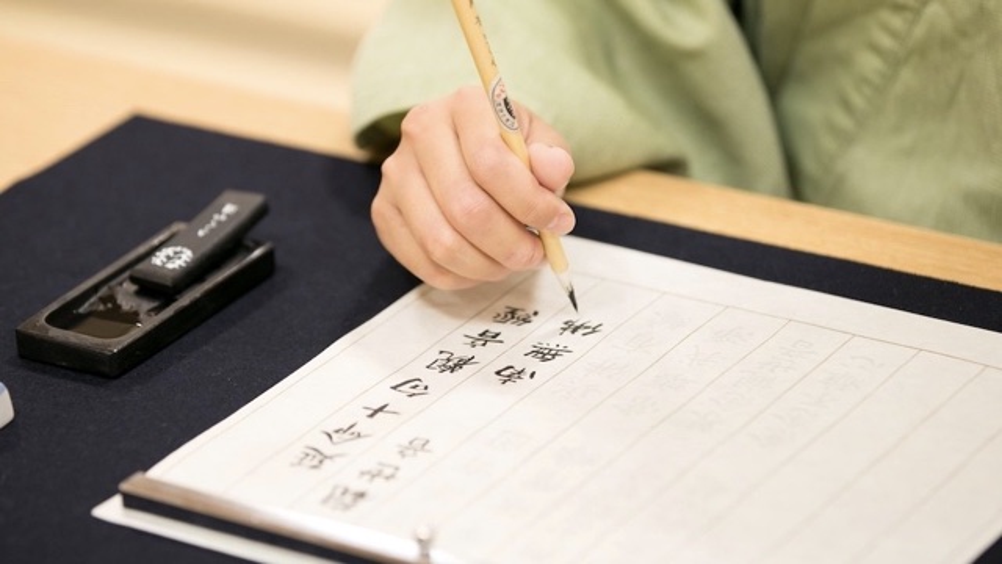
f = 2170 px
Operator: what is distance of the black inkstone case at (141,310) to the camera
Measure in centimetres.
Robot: approximately 91.8 centimetres
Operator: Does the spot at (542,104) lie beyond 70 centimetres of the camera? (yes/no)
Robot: yes
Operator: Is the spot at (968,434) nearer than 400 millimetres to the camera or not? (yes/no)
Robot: no
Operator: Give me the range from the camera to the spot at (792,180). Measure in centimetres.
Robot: approximately 110.7 centimetres
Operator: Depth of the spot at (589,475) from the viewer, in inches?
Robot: approximately 32.0 inches
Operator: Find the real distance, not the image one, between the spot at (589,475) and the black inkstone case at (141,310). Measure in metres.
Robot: approximately 0.222 metres
